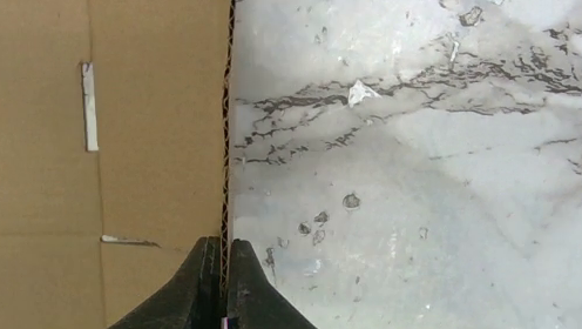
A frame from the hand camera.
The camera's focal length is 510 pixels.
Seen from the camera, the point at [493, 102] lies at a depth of 18.0 centimetres.
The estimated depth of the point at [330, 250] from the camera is 18.4 centimetres.
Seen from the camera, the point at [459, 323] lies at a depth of 19.3 centimetres.
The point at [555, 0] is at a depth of 17.6 centimetres.
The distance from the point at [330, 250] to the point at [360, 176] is 2.9 centimetres.
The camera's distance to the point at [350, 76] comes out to 17.5 centimetres.
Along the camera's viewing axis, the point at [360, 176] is 18.1 centimetres out.
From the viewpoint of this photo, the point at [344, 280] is 18.7 centimetres away.
